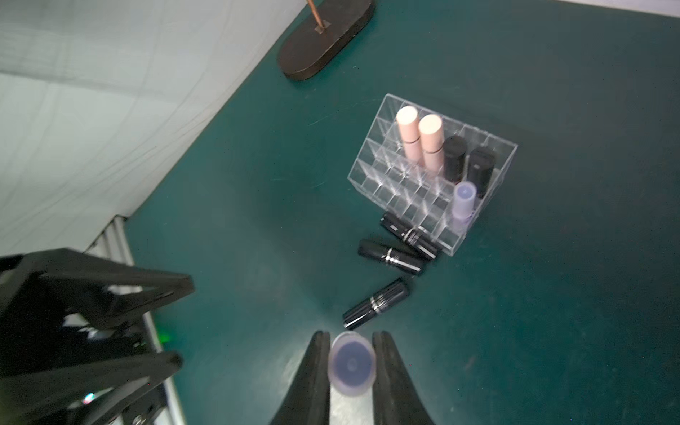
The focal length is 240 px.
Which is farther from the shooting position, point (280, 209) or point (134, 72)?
point (134, 72)

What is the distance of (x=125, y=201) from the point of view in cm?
53.5

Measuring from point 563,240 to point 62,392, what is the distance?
371 mm

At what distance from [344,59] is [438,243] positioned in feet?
1.18

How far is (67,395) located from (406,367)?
0.25 metres

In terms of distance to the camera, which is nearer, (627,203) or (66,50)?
(627,203)

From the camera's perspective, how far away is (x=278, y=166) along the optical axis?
0.42m

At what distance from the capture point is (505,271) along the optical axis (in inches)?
9.66

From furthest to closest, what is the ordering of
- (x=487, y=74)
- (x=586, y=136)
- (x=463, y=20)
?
(x=463, y=20) → (x=487, y=74) → (x=586, y=136)

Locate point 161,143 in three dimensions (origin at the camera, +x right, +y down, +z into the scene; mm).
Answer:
(-376, -137, 520)

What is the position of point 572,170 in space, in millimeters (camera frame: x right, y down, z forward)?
(247, -42, 251)

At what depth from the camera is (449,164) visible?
0.697 feet

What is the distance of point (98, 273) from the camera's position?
0.510 ft

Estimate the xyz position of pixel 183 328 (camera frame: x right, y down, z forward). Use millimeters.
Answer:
(-237, 164, 378)

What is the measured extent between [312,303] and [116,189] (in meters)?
0.49

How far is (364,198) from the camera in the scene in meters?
0.34

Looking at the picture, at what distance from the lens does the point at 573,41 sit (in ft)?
0.97

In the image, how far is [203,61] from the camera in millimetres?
501

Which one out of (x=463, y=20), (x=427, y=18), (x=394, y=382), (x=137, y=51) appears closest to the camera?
(x=394, y=382)

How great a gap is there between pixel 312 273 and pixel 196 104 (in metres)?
0.45

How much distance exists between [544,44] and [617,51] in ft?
0.24

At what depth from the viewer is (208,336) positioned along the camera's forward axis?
14.05 inches

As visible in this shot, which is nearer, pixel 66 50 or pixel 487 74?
pixel 487 74
